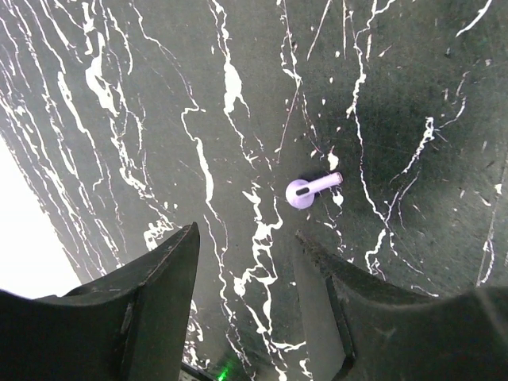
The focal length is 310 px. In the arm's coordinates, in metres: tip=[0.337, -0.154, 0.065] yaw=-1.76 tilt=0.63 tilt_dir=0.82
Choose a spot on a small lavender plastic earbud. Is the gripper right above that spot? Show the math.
Small lavender plastic earbud: at (310, 190)
Where the gripper would land: (288, 188)
Offset right in the image: about 0.016 m
Offset up in the image: about 0.007 m
Image right, in the arm's axes = (cos(yaw), sin(yaw)) = (cos(-1.76), sin(-1.76)) = (-0.188, -0.982)
Image up, in the arm's axes = (-sin(yaw), cos(yaw)) = (0.982, -0.188)
Move = offset right * image right + offset up * image up = 0.016 * (-0.188, -0.982) + 0.007 * (0.982, -0.188) = (0.004, -0.017) m
New position = tip + move = (0.337, -0.154) + (0.004, -0.017) = (0.341, -0.171) m
Length of the move = sqrt(0.004^2 + (-0.017)^2) = 0.017 m
Lined up (within 0.02 m)? 0.017 < 0.02, so yes
